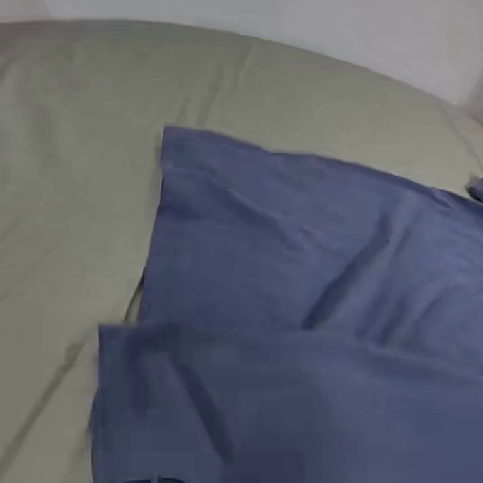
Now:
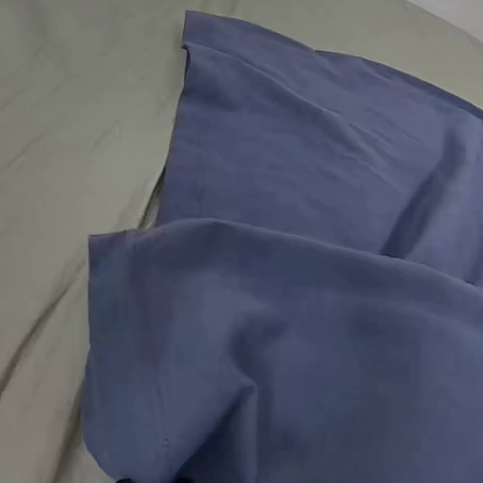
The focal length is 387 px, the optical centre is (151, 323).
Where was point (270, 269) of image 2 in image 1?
[216, 346]
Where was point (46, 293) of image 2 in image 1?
[62, 364]
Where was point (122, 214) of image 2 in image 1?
[114, 306]
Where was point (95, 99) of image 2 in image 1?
[92, 212]
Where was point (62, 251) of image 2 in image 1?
[72, 335]
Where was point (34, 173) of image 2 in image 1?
[50, 275]
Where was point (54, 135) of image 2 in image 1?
[63, 244]
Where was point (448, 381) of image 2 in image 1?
[360, 420]
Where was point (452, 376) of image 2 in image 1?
[364, 416]
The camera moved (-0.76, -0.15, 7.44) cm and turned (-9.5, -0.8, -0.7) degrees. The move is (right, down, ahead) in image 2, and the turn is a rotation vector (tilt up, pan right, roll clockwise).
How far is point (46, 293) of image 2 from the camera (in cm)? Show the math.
Same point in image 1: (62, 364)
Lens distortion: small
Corrected for the turn = (62, 364) rotated by (9.5, 0.8, 0.7) degrees = (68, 299)
Disparity in x = 68 - 46 = 22 px
Pixels from centre = 68 - 151 = -83 px
Depth = (focal length * move right - pixels from centre * move ahead) / disparity = (387 * (-0.76) - (-83) * 7.44) / 22 = (-294.12 - (-617.52)) / 22 = 323.4 / 22 = 14.7 cm
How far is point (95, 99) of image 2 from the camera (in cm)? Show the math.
Same point in image 1: (92, 212)
Lens distortion: too large to triangulate
Estimated depth: about 21.2 cm
